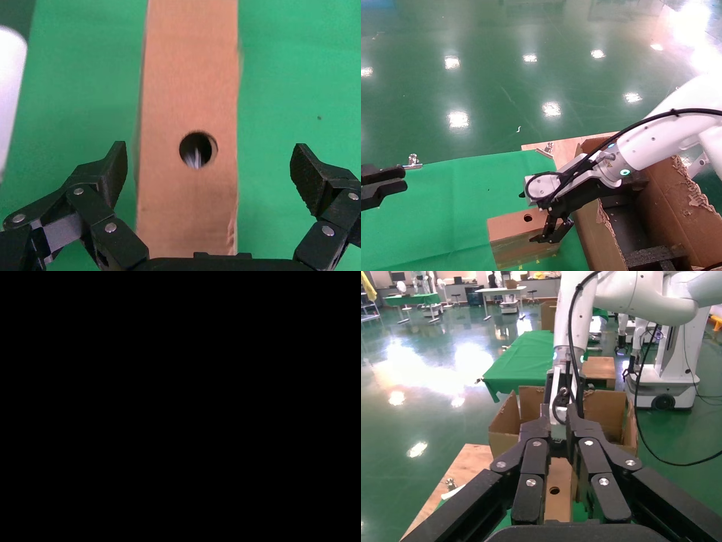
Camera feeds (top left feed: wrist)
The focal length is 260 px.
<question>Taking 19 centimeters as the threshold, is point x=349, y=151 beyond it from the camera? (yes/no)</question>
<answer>Yes</answer>
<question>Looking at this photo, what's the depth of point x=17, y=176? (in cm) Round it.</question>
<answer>33 centimeters</answer>
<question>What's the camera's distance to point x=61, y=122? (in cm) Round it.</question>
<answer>34 centimeters</answer>
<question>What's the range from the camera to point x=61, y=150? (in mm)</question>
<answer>332 millimeters</answer>
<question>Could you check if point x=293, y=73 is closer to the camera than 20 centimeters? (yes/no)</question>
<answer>No</answer>
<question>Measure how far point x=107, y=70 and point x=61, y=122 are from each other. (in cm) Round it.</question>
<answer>9 centimeters</answer>
